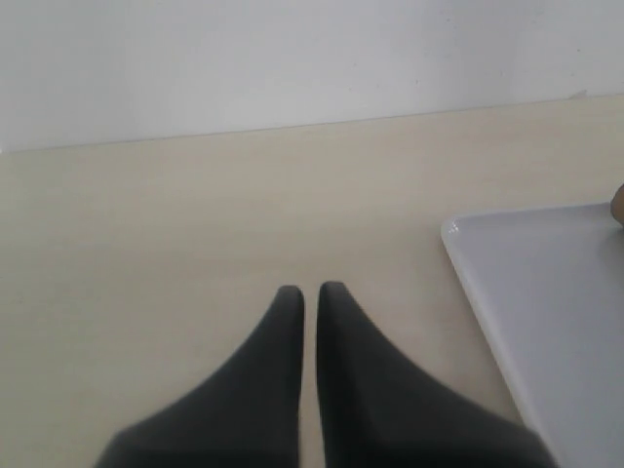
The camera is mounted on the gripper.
depth separation point (457, 222) to point (364, 157)	13.1 cm
range to point (71, 118)	63.8 cm
farther target (point (432, 418), point (584, 162))	Point (584, 162)
